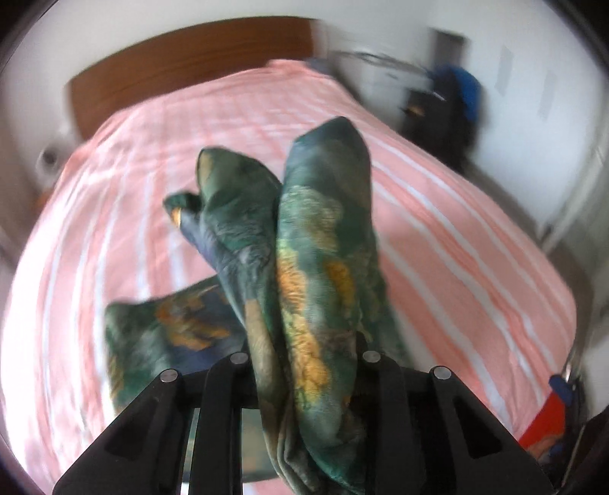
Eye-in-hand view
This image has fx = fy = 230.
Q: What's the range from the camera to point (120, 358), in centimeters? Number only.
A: 23.2
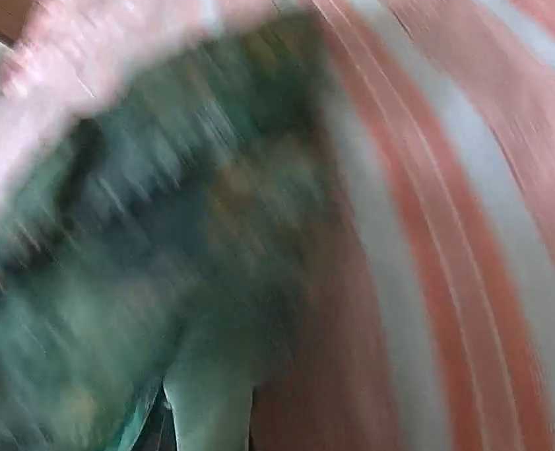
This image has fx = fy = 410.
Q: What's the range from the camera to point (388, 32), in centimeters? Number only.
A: 33.1
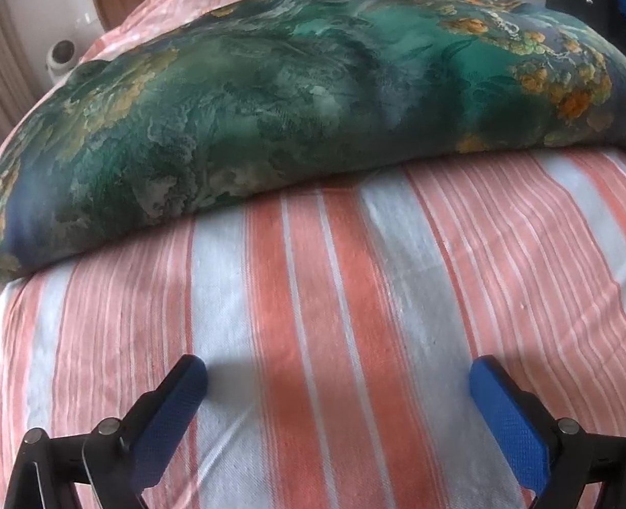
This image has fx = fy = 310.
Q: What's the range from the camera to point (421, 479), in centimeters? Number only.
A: 7.7
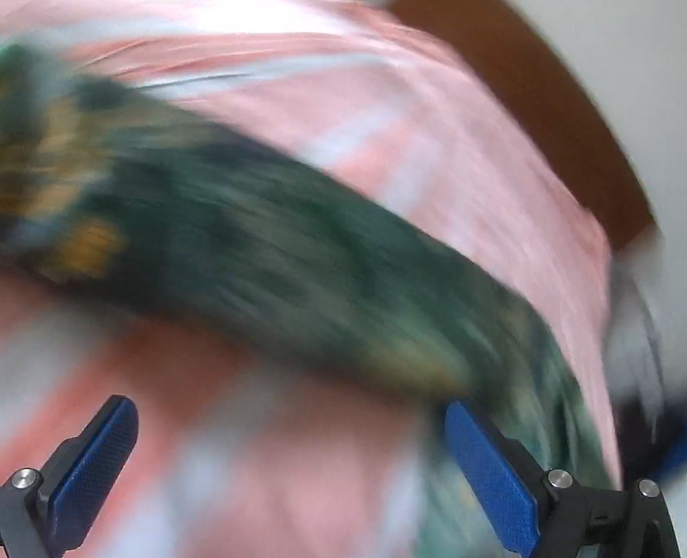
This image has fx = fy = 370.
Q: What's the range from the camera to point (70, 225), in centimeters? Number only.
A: 9.8
